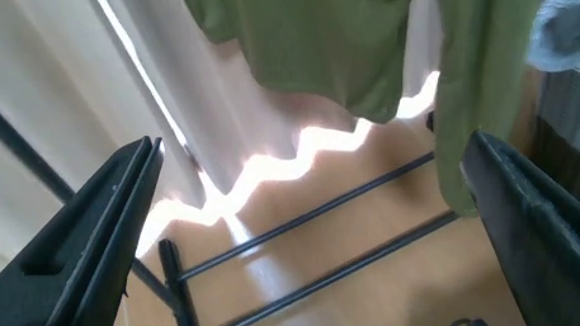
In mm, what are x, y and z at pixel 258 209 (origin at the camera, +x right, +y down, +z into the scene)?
(-76, 111, 985)

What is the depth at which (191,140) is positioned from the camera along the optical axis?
840 millimetres

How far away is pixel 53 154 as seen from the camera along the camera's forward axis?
0.742m

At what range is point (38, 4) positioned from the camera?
572 mm

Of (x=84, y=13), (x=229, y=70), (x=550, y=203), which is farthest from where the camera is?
(x=229, y=70)

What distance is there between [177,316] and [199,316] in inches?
1.82

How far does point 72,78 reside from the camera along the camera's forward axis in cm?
66.0

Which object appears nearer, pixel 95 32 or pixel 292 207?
pixel 95 32

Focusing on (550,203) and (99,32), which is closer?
(550,203)

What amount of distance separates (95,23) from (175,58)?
15.3cm

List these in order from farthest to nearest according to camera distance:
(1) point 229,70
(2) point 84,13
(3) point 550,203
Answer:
(1) point 229,70, (2) point 84,13, (3) point 550,203

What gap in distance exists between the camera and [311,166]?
3.395ft

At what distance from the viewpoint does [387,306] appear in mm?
800

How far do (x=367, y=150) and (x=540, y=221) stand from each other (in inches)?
36.62

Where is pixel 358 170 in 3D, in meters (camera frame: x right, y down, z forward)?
(0.164, 0.017, 1.001)

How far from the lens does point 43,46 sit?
61.4 centimetres

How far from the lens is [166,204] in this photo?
946 millimetres

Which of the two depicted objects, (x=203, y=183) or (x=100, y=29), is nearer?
(x=100, y=29)

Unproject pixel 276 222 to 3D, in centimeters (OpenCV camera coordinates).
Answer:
(-3.3, 13.7, 95.6)

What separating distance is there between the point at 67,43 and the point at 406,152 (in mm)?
745

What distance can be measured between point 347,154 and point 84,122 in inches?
23.50

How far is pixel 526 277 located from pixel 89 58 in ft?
2.249

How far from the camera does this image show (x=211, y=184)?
0.953m
